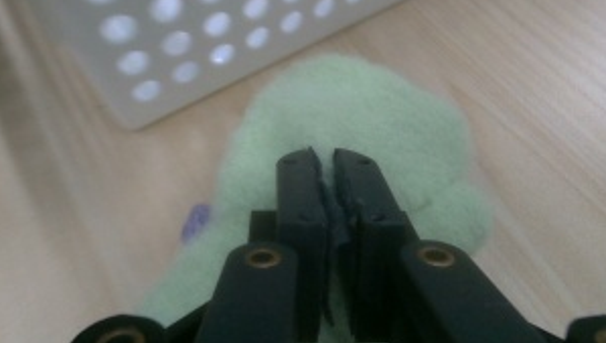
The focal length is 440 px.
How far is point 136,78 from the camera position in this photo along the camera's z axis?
141mm

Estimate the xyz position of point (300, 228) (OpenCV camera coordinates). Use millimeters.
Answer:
(0, 10, 78)

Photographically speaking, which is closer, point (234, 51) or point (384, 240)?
point (384, 240)

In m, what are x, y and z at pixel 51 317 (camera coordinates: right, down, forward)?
(-0.082, 0.047, 0.139)

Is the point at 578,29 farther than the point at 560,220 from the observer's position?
Yes

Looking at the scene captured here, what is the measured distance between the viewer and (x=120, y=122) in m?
0.171

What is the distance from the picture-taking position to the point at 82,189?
6.23 inches

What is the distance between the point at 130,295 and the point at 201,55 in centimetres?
8.4

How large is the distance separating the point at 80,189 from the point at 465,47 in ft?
0.550

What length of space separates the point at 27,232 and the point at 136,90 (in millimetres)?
64

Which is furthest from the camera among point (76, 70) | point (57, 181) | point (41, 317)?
point (76, 70)

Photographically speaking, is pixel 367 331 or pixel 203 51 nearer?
pixel 367 331

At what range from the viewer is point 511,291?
14.8cm

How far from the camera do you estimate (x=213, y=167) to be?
16.4 centimetres

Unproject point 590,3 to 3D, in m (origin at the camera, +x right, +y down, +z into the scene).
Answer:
(0.132, -0.078, 0.206)

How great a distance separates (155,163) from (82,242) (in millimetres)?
38

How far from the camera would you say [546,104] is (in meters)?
0.181

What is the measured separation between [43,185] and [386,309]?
0.453 ft

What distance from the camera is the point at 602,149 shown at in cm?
17.3

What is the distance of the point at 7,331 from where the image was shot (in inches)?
5.39

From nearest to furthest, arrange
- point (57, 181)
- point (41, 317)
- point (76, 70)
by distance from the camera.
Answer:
1. point (41, 317)
2. point (57, 181)
3. point (76, 70)

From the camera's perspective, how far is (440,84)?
0.183 m

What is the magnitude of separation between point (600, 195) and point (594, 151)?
1.9 centimetres
